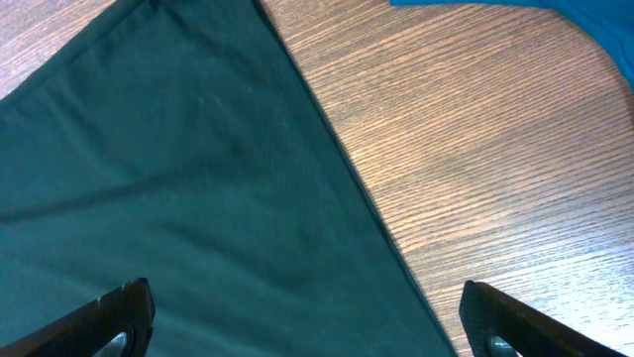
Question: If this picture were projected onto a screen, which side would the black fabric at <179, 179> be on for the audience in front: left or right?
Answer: left

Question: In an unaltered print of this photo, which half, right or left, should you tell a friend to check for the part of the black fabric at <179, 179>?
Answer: left

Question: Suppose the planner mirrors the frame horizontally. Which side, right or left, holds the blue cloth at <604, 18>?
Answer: left

